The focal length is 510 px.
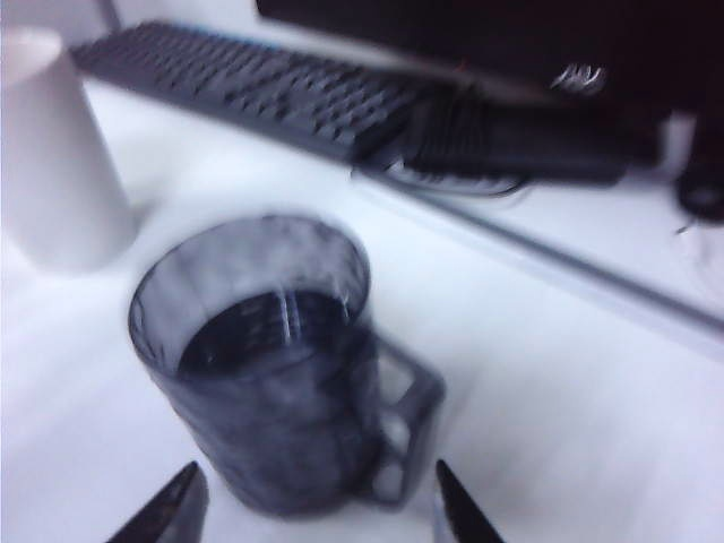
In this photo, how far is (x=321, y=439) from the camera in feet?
0.543

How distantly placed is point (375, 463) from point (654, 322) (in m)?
0.158

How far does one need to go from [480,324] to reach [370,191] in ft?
0.458

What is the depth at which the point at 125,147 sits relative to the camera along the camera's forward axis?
44.8 centimetres

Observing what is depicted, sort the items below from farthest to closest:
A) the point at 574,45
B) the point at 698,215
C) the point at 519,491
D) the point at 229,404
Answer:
the point at 698,215 → the point at 574,45 → the point at 519,491 → the point at 229,404

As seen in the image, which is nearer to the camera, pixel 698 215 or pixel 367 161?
pixel 698 215

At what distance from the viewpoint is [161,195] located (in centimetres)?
38.6

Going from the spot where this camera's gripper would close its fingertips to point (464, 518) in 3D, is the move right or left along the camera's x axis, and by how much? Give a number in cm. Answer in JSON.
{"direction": "right", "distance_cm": 2.4}

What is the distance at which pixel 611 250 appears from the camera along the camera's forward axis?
0.301 metres

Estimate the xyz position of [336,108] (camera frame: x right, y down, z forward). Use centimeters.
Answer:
(-2.5, -12.9, 40.9)

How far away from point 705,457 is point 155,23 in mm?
707

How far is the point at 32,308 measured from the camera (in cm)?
30.4

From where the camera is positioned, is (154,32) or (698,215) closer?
(698,215)

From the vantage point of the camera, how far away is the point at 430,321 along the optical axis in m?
0.273

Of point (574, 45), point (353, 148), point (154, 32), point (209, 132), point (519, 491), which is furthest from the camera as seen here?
point (154, 32)

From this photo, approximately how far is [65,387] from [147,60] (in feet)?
1.316

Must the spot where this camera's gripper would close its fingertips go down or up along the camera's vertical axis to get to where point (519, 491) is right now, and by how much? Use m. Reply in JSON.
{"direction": "down", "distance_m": 0.050}

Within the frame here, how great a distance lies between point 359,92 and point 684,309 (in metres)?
0.291

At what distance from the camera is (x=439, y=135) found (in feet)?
1.191

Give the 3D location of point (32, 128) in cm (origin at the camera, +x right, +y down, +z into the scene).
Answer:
(-17.1, -7.2, 26.2)

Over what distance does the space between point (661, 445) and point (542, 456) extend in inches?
1.92

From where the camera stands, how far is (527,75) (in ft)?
0.952

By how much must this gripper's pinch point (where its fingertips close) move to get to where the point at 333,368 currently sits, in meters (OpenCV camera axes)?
(-0.001, -0.009, 0.053)

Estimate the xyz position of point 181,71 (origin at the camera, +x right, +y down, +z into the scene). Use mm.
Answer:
(-183, -194, 506)

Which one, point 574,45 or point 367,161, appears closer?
point 574,45

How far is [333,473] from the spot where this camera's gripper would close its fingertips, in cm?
9.2

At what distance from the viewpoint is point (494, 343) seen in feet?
0.850
